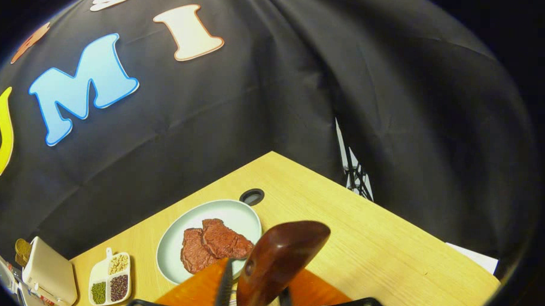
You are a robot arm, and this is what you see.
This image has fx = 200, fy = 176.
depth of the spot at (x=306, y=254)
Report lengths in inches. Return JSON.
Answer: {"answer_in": 2.6}
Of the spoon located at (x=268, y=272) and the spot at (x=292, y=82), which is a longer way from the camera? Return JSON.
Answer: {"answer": "spot at (x=292, y=82)"}
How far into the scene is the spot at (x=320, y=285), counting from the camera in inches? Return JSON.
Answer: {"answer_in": 3.5}
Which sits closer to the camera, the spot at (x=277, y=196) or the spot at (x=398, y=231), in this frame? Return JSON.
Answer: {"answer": "spot at (x=398, y=231)"}
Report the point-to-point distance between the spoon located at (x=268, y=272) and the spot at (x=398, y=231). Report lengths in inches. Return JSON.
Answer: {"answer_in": 10.0}
